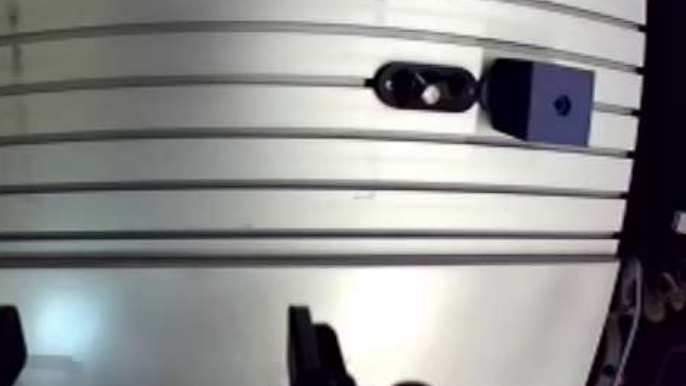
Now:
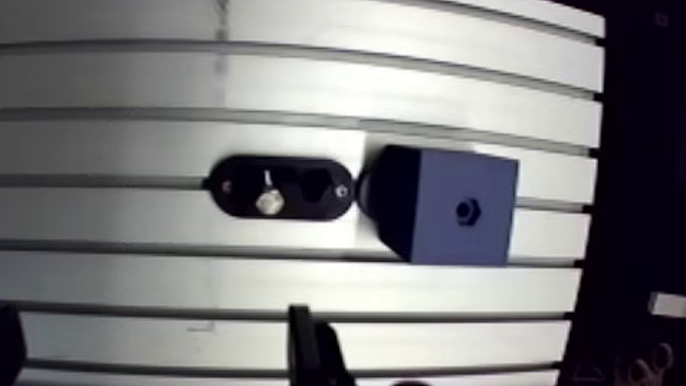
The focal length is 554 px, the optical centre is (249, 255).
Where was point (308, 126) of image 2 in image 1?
[441, 42]
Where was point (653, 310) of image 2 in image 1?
[677, 229]
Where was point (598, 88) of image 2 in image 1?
[642, 22]
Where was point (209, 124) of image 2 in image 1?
[370, 38]
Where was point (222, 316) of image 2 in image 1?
[380, 186]
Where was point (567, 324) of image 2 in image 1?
[623, 202]
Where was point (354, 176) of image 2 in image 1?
[477, 80]
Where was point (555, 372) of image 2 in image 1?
[616, 241]
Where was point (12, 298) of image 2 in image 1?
[201, 179]
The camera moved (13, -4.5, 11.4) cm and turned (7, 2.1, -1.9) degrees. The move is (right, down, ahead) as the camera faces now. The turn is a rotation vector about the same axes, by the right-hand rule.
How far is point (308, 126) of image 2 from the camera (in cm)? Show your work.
In image 1: (441, 42)
Lens distortion: too large to triangulate
Depth by eye ≈ 39.5 cm
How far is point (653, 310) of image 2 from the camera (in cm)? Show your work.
In image 1: (677, 229)
Lens distortion: too large to triangulate
Depth by eye ≈ 154.4 cm
